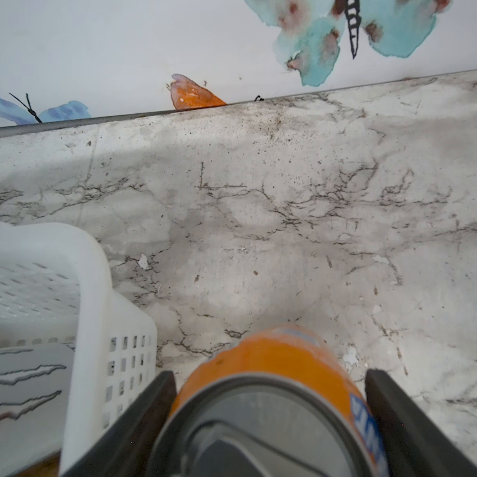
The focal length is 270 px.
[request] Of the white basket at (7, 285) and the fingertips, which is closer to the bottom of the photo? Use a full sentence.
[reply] The fingertips are nearer the bottom of the photo than the white basket at (7, 285).
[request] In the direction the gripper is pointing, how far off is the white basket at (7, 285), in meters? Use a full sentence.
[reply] To be level with the white basket at (7, 285), the gripper must still advance 0.07m.
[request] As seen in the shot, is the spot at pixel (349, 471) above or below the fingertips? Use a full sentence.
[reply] The spot at pixel (349, 471) appears below the fingertips in the shot.
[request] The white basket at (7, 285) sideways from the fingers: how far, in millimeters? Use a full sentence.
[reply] To line the gripper up with the white basket at (7, 285), it needs to move 156mm left.
